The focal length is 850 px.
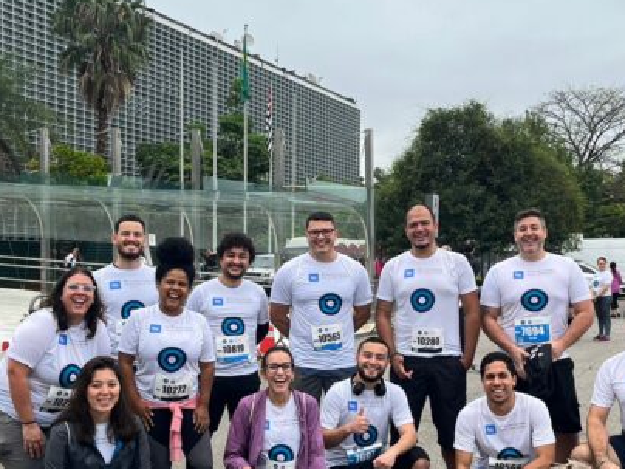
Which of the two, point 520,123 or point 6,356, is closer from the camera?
point 6,356

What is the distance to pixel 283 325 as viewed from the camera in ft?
17.4

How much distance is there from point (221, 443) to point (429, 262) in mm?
2923

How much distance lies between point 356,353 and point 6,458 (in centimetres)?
203

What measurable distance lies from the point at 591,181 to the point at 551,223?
16493 mm

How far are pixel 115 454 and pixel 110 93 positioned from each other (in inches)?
1512

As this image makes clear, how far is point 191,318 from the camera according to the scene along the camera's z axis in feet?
14.9

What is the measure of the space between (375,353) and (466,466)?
2.54 ft

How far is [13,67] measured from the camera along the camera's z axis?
45402 mm

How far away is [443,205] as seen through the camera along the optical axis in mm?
32061

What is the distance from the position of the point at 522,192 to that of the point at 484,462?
2845 cm

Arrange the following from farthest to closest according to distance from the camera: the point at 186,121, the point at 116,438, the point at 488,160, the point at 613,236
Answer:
the point at 186,121 > the point at 613,236 > the point at 488,160 > the point at 116,438

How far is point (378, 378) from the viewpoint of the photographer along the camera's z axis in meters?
4.61

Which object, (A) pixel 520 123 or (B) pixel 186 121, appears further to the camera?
(B) pixel 186 121

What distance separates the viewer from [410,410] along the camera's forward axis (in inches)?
197

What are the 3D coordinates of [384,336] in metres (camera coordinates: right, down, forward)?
(0.44, 0.63, 5.21)

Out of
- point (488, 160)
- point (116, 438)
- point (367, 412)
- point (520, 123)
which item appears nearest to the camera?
point (116, 438)

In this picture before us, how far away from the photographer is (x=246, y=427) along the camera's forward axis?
4.44 m

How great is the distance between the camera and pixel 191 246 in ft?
15.6

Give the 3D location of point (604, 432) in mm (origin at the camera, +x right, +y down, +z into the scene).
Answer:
(1561, 1060, 4469)

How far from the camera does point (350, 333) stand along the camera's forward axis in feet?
16.8

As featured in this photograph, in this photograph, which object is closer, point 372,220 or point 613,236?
point 372,220

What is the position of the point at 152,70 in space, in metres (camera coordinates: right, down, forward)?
(-12.78, -13.00, 69.11)
